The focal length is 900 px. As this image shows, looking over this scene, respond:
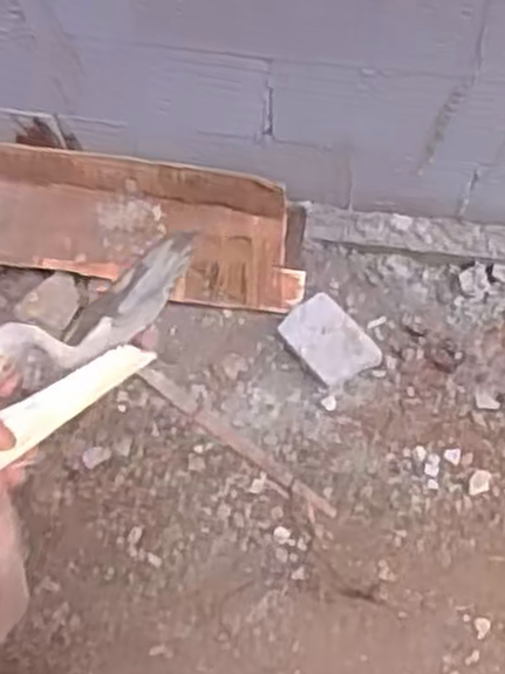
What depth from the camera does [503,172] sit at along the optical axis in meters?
1.228

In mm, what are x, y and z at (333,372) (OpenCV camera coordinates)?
(124, 51, 1372)

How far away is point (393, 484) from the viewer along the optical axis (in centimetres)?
134.3

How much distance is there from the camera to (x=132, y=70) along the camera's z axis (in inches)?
44.48

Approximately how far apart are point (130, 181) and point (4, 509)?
3.096ft

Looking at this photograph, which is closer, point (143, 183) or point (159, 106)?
point (159, 106)

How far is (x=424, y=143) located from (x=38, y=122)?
55.7 cm

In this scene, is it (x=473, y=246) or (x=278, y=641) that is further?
(x=473, y=246)

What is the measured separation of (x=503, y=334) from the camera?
141.2 cm

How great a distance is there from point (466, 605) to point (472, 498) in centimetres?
14.6

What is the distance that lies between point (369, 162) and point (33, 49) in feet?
1.588

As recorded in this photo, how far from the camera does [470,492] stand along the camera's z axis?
133.2 cm

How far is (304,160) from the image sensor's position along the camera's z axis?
1.292 meters

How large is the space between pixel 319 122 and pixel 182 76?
0.643 feet

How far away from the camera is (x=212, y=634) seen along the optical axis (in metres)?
1.299

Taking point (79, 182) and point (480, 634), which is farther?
point (79, 182)

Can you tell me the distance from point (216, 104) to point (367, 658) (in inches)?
30.95

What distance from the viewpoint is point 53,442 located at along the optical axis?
1.374 meters

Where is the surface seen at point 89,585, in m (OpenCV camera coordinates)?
(-0.230, 0.349, 1.321)

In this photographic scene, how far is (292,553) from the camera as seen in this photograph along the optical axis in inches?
52.20

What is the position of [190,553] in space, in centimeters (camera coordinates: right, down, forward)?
(-8.8, 30.9, 133.2)
